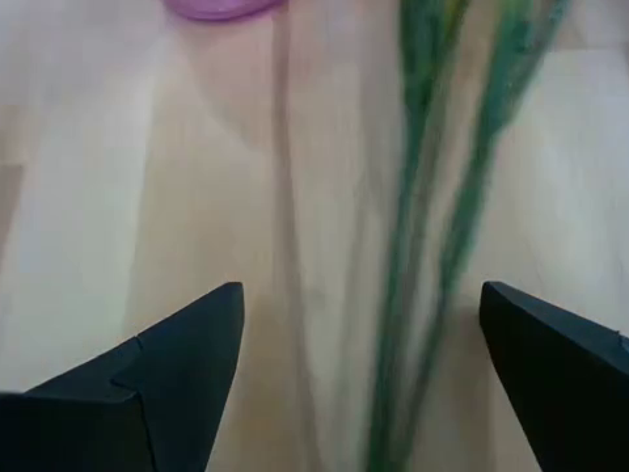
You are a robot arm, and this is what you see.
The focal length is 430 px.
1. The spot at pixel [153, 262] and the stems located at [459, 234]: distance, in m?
~0.089 m
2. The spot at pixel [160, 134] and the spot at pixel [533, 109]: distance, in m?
~0.123 m
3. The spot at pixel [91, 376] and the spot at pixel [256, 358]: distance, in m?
~0.055 m
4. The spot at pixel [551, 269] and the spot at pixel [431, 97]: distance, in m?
~0.062 m
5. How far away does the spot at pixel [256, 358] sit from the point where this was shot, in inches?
4.5 in, roughly.
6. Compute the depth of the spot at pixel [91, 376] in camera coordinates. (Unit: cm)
About 6.2 cm.
